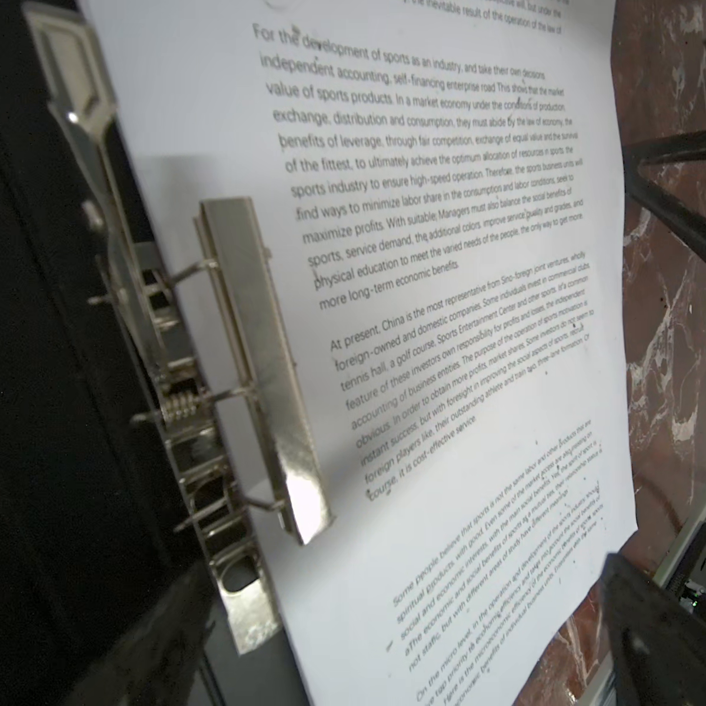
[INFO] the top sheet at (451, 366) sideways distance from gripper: right by 1.9 centimeters
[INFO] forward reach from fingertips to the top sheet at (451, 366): 6.6 centimeters
